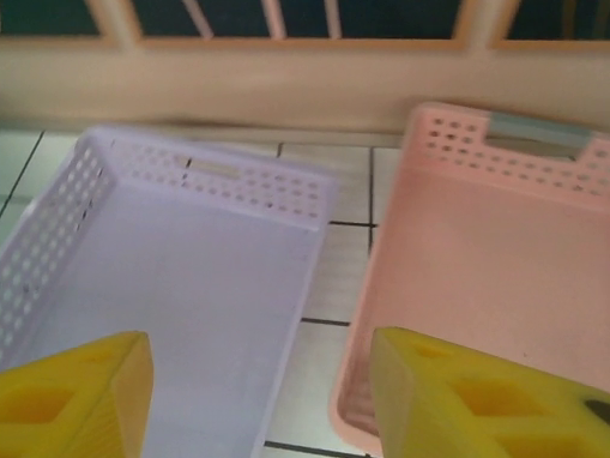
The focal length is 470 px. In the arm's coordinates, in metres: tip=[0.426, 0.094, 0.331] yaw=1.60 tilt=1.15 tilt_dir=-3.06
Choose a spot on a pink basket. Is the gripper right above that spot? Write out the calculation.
Pink basket: pixel (514, 260)
Spot straight below the gripper: below the image
Offset right in the image ≈ 0.191 m
Offset up in the image ≈ 0.174 m
Image right, in the arm's axes = (cos(yaw), sin(yaw)) = (cos(1.60), sin(1.60)) = (-0.029, 1.000)
Image up, in the arm's axes = (-sin(yaw), cos(yaw)) = (-1.000, -0.029)
Move = offset right × image right + offset up × image up = 0.191 × (-0.029, 1.000) + 0.174 × (-1.000, -0.029) = (-0.180, 0.186) m
Goal = tip + move = (0.426, 0.094) + (-0.180, 0.186) = (0.246, 0.280) m
Length of the move = √((-0.180)² + 0.186²) = 0.259 m
Lined up (within 0.02 m)? 0.259 ≥ 0.02, so no
